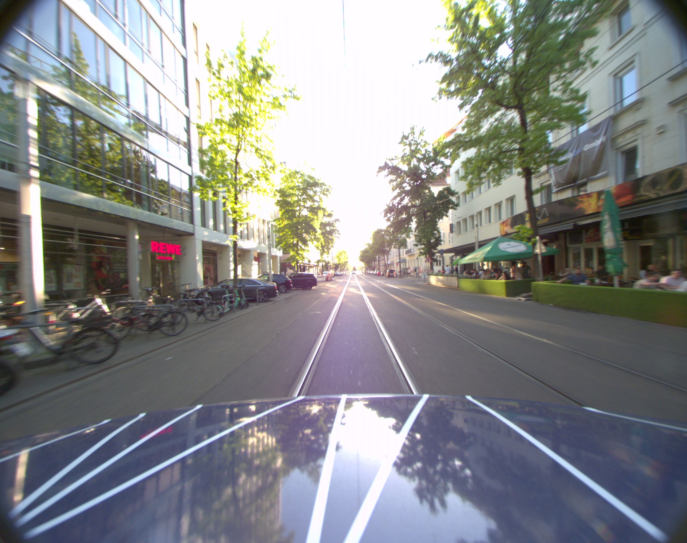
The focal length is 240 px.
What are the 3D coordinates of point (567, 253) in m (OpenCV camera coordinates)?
(13.78, -1.30, 14.96)

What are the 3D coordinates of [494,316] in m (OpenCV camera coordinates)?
(5.04, 1.42, 8.13)

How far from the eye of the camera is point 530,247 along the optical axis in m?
13.8

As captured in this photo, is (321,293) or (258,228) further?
(258,228)

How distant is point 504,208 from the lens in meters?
20.8

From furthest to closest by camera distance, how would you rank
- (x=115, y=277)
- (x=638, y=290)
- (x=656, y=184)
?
1. (x=115, y=277)
2. (x=656, y=184)
3. (x=638, y=290)

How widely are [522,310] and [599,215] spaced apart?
631cm

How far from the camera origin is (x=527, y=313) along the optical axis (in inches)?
334

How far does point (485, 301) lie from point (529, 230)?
12.5 ft

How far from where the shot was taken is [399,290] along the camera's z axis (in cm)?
1926

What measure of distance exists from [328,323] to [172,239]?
12.5 m

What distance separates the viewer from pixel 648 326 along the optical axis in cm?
636

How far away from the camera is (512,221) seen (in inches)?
642

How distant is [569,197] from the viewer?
14.6 metres

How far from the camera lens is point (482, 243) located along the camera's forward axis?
2006 cm

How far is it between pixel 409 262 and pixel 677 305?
51.5 m

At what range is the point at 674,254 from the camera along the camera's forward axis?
9.76m

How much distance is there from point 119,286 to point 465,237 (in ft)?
101

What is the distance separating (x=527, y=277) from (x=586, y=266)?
3.53 meters

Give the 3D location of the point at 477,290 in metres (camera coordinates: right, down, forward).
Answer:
(8.36, 1.04, 15.20)

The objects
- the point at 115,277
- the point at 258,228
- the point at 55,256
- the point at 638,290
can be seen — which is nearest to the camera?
the point at 638,290

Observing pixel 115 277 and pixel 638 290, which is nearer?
pixel 638 290
